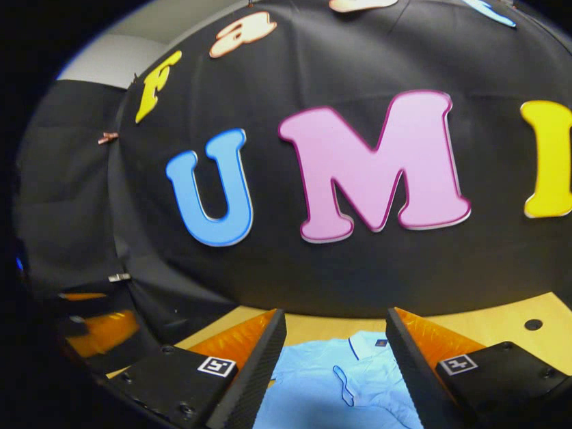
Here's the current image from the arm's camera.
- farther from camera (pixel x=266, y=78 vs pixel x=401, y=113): pixel x=266, y=78
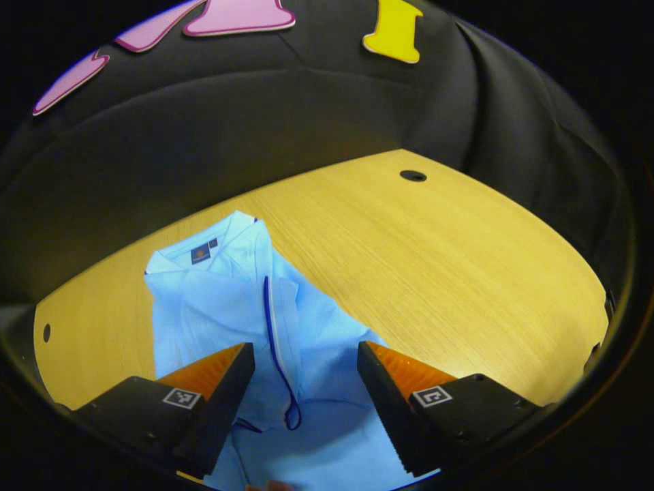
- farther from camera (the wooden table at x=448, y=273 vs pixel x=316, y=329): the wooden table at x=448, y=273
